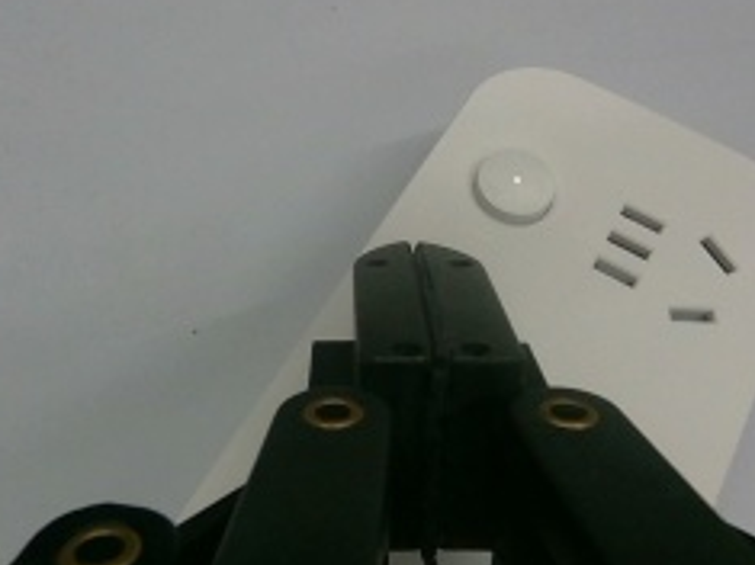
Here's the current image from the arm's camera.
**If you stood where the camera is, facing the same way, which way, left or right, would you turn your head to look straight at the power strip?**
right

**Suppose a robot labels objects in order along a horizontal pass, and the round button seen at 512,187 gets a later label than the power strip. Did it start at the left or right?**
right

